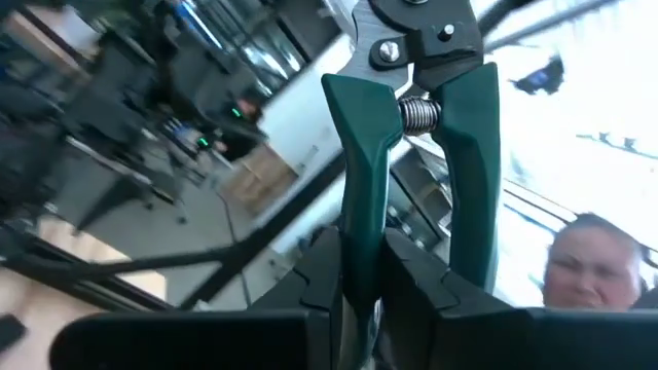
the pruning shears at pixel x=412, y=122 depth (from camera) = 10.5cm
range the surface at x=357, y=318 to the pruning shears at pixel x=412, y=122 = 6.1cm
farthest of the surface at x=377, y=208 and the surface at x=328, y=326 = the surface at x=377, y=208
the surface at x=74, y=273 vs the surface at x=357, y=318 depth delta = 53.9cm
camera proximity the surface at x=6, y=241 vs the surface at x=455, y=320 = the surface at x=455, y=320
